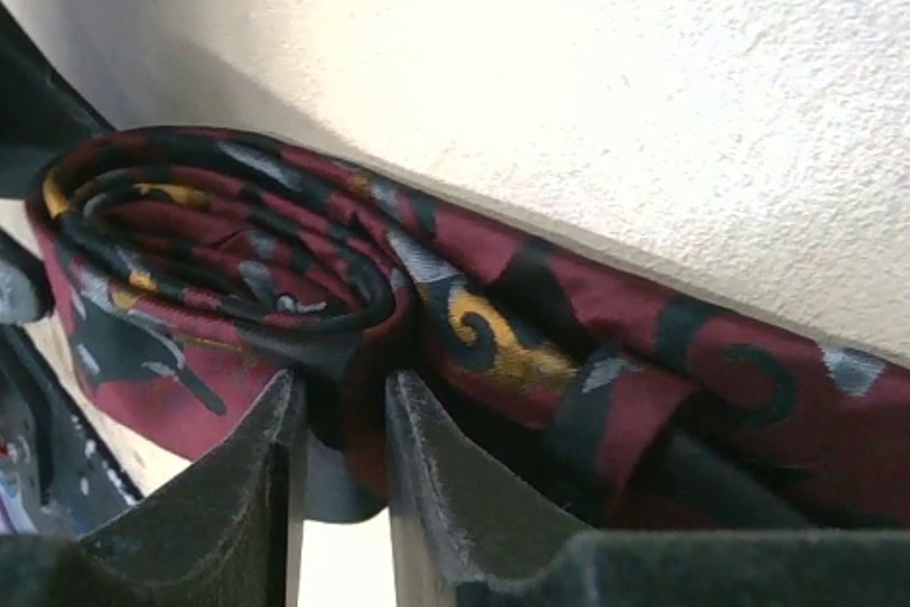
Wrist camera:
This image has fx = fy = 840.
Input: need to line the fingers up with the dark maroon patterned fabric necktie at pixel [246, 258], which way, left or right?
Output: Left.
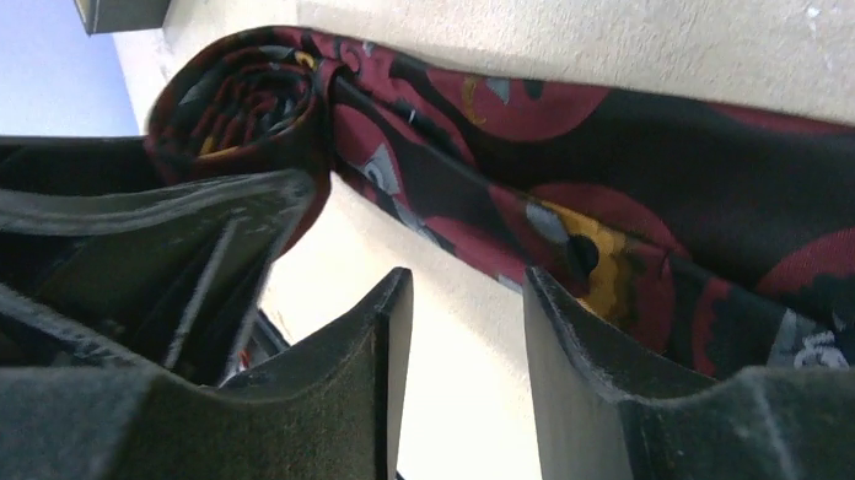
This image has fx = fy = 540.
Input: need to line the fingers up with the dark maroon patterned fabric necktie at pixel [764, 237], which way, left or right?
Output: Right.
